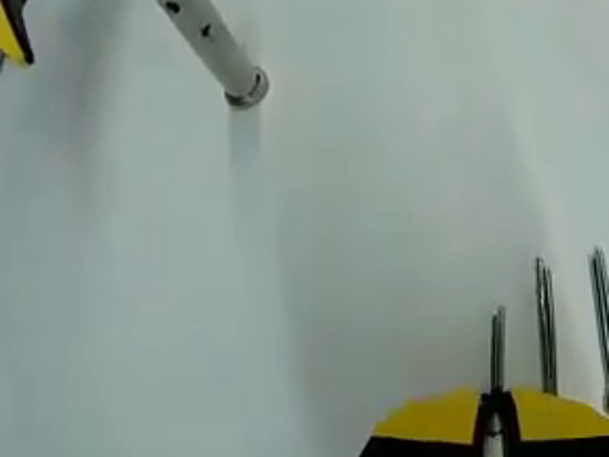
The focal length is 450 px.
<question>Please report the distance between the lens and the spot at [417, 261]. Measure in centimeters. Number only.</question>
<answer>13.4</answer>
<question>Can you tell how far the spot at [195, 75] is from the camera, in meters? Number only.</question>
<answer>0.187</answer>
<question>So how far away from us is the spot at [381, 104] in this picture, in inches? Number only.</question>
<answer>6.0</answer>
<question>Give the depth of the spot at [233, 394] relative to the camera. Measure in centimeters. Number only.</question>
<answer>14.5</answer>
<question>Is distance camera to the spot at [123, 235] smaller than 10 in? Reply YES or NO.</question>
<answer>YES.</answer>
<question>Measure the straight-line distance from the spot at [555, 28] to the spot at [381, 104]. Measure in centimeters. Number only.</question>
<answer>7.4</answer>
